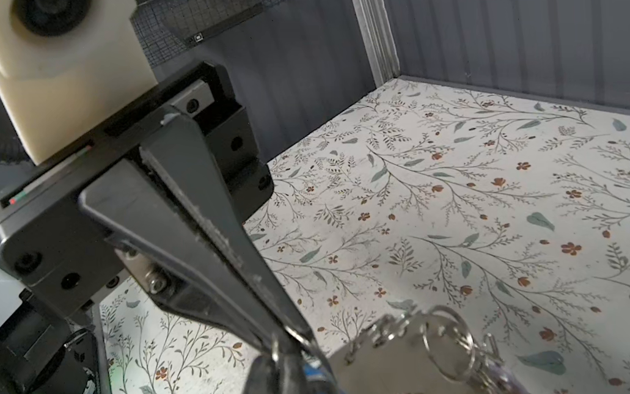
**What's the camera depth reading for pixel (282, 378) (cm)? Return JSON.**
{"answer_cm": 8.8}

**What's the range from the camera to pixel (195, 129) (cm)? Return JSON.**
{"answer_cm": 13.9}

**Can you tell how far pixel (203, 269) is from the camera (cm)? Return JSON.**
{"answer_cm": 11.9}

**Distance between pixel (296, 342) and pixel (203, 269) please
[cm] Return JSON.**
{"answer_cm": 3.2}

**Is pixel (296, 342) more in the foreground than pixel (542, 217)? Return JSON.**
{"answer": true}

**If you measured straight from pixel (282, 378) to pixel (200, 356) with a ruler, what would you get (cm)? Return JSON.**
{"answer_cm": 44.7}

